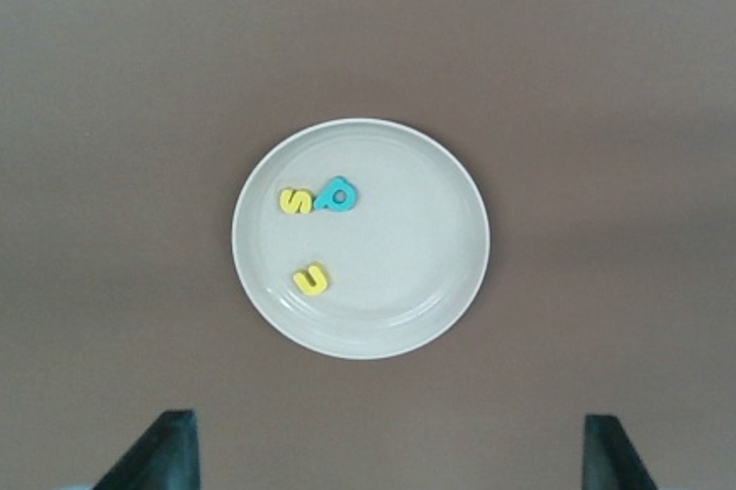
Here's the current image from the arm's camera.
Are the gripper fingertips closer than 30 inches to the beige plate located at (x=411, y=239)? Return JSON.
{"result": true}
